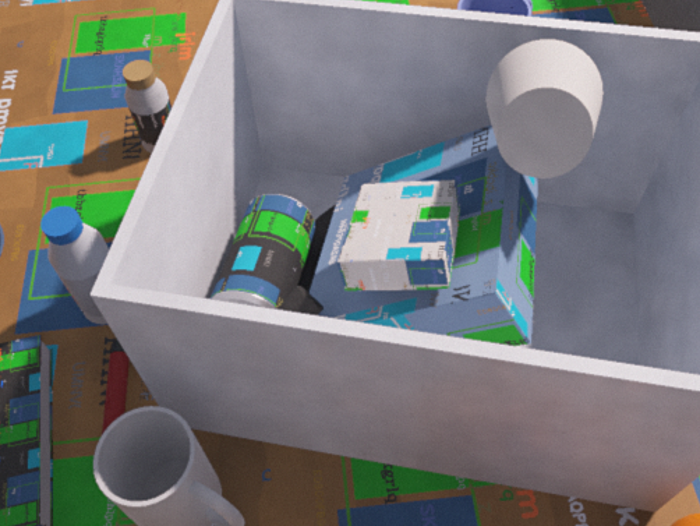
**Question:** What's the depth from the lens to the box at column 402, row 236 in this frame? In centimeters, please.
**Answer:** 51.2 centimetres

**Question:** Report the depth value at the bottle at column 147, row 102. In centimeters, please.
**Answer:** 74.0 centimetres

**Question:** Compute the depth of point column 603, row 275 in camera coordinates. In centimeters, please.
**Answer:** 70.2 centimetres

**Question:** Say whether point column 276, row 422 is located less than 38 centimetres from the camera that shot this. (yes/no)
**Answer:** no

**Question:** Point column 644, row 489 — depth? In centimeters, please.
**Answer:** 55.0 centimetres

